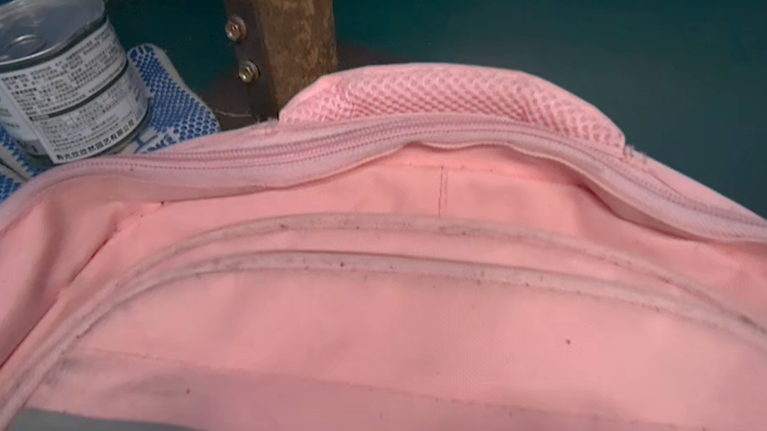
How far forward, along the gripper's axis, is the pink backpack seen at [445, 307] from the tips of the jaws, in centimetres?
Approximately 4.9 centimetres.
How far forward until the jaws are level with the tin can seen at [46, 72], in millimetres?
The tin can seen at [46, 72] is 147 millimetres ahead.
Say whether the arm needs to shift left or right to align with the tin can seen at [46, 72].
The tin can seen at [46, 72]? left.
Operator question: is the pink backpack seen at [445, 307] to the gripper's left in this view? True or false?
False
